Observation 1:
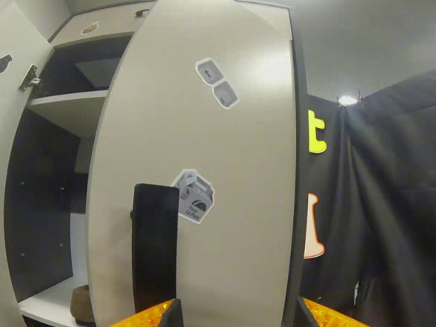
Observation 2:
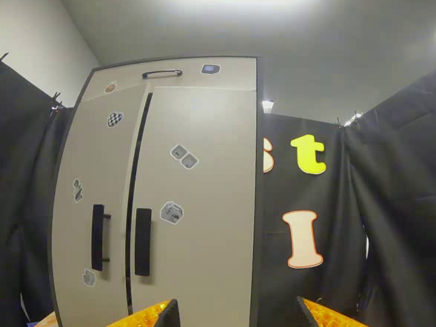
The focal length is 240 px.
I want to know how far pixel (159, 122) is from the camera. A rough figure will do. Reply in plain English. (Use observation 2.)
The distance from the camera to pixel (159, 122) is 22 inches.
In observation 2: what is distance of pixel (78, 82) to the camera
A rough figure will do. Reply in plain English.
The camera is separated from pixel (78, 82) by 101 inches.
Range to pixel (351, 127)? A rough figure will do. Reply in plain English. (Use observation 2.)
The distance between the camera and pixel (351, 127) comes out to 48 inches.
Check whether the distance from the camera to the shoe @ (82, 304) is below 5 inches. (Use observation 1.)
no
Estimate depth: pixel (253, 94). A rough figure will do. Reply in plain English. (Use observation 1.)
The distance between the lens and pixel (253, 94) is 12 inches.
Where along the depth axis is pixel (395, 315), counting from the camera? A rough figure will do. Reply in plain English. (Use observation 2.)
Measured from the camera, pixel (395, 315) is 22 inches away.
